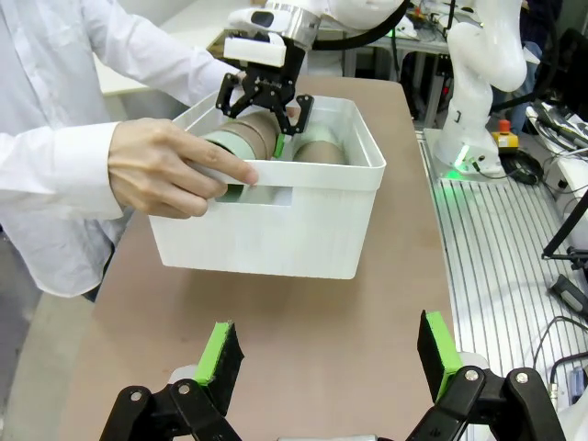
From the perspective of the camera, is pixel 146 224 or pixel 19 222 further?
pixel 146 224

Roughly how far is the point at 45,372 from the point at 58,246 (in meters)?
1.254

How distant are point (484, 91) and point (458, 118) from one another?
0.372 ft

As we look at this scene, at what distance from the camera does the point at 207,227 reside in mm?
368

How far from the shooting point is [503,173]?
88.6 centimetres

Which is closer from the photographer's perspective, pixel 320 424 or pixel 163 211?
pixel 163 211

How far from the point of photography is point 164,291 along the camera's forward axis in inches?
20.63

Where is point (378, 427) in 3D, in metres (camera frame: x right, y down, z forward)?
(0.114, 0.273, 0.385)

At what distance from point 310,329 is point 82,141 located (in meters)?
0.392

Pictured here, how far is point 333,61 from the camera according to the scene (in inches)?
79.95

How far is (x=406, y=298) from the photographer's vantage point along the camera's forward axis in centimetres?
50.8

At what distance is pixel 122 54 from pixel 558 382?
3.565 ft

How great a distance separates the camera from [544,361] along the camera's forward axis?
1.729ft

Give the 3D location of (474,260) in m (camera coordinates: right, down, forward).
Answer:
(0.426, 0.081, 0.712)

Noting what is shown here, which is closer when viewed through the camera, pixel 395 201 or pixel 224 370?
pixel 224 370

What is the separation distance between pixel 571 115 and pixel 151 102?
2469 mm

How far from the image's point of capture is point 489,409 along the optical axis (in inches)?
3.23

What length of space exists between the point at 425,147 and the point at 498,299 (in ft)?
1.719

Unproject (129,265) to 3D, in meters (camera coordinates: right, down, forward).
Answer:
(-0.304, 0.073, 0.557)

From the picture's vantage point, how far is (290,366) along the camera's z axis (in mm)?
447

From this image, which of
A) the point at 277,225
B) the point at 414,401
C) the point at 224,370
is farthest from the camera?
the point at 414,401

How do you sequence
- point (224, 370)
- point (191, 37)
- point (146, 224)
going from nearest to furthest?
point (224, 370)
point (146, 224)
point (191, 37)

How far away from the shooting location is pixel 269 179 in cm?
32.1
